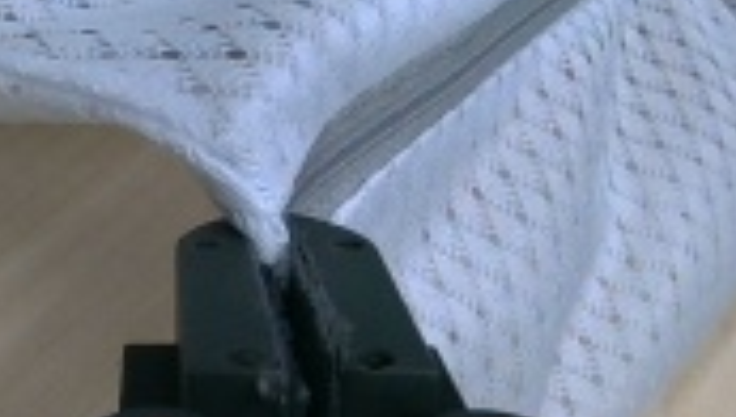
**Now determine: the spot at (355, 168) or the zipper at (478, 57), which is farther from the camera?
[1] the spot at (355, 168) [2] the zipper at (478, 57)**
2

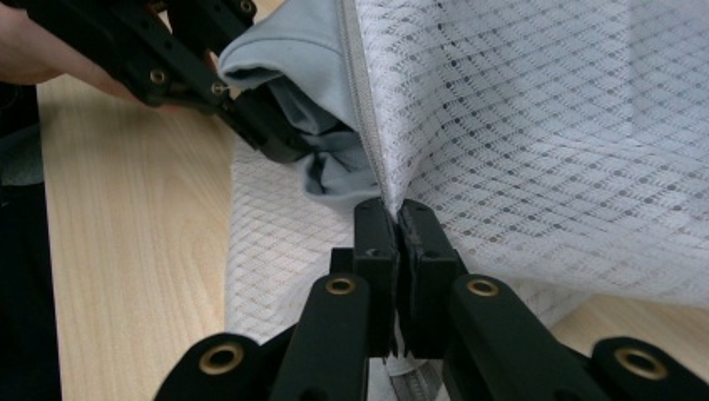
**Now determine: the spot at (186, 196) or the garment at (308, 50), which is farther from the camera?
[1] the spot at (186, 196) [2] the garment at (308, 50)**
1

